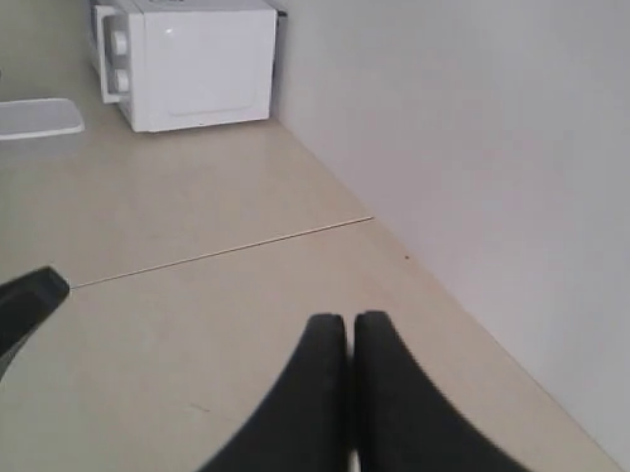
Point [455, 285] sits 38.7 in from the camera.
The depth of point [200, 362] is 32.8 in.
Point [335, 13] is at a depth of 43.6 in.
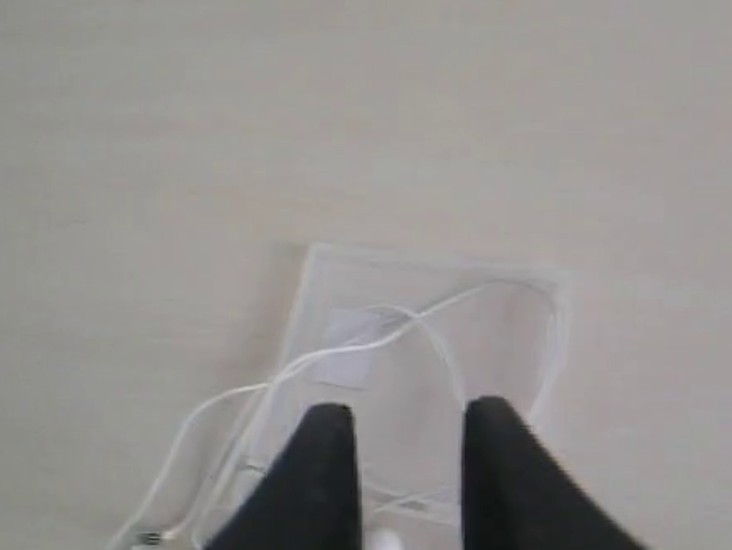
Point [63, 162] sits 17.2 in from the camera.
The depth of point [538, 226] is 12.6 in.
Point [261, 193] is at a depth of 14.9 in.
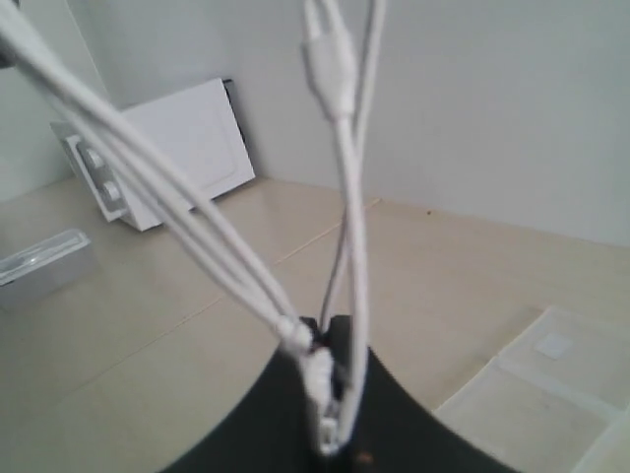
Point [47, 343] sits 29.3 in from the camera.
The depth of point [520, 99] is 23.1 in.
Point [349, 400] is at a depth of 3.2 in.
